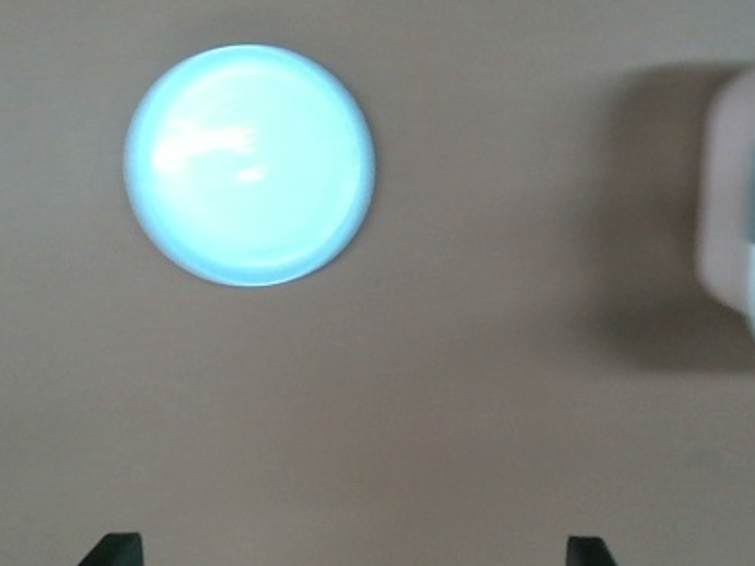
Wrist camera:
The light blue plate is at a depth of 0.562m.
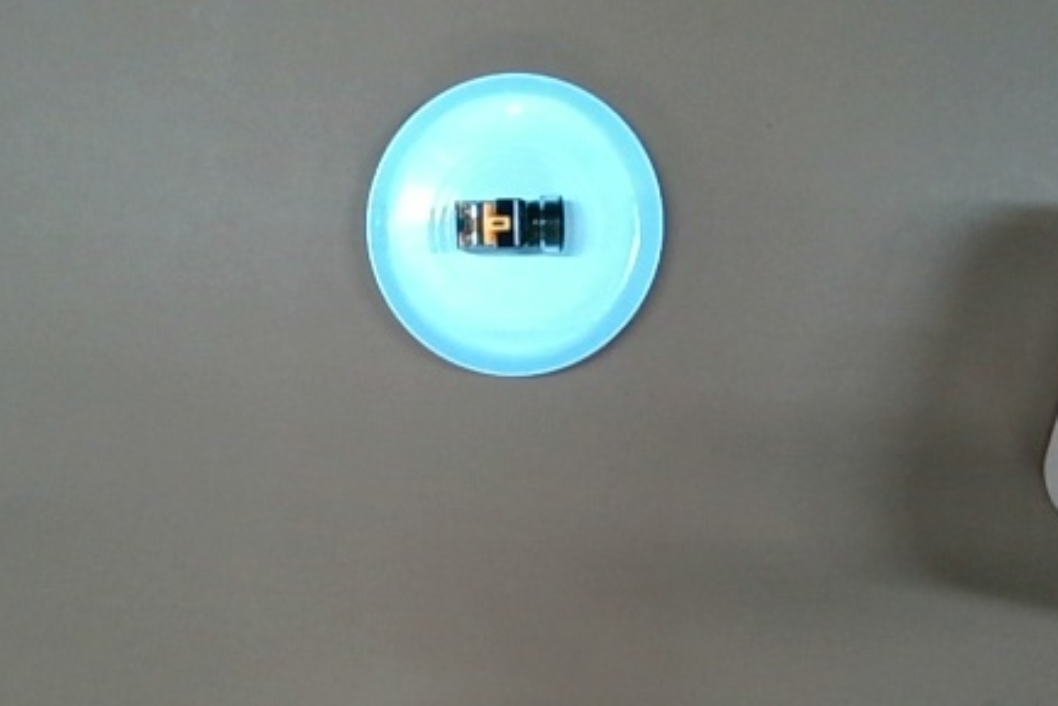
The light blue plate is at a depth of 0.591m.
